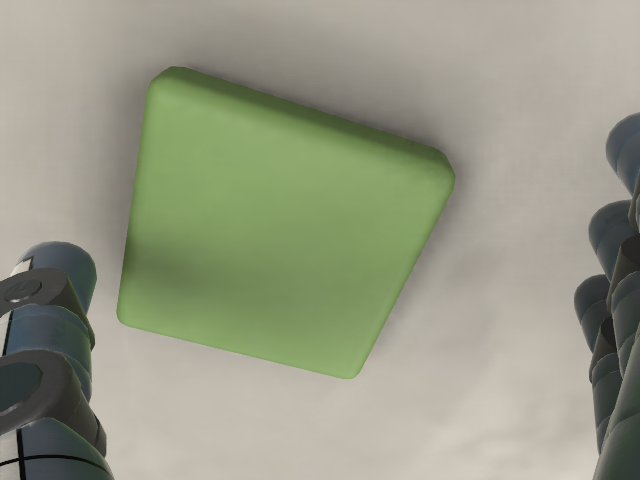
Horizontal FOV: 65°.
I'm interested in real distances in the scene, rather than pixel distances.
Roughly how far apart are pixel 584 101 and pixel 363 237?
7.7 centimetres

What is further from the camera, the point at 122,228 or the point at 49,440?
the point at 122,228

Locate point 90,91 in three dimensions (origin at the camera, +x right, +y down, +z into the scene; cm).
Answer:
(-6.9, -4.5, 15.2)

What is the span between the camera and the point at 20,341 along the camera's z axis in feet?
0.32

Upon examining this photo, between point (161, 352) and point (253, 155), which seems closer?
point (253, 155)

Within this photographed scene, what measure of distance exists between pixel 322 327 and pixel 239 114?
0.249 feet

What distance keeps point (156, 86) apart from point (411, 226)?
8.0cm

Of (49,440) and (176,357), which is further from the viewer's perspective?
(176,357)

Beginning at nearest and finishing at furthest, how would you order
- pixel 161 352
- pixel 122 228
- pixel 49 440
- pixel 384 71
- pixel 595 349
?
pixel 49 440 < pixel 595 349 < pixel 384 71 < pixel 122 228 < pixel 161 352

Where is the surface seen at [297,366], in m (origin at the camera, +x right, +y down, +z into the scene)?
(-0.008, 0.045, 0.180)

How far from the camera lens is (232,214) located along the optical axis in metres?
0.15

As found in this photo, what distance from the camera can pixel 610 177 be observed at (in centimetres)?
16.3

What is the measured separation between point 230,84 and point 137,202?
44 mm

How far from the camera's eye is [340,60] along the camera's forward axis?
0.15m

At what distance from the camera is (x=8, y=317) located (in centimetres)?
10.6

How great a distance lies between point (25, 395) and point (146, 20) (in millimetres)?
104

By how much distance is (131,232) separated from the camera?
153mm

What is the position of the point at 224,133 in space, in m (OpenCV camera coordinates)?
(-0.026, -0.028, 0.135)

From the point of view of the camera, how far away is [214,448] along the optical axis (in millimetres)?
240

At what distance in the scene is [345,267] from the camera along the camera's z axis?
0.16 m

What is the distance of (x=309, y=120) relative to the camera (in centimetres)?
13.8

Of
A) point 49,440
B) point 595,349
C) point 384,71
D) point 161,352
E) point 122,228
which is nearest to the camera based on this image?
point 49,440

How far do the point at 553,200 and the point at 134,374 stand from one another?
17.8cm
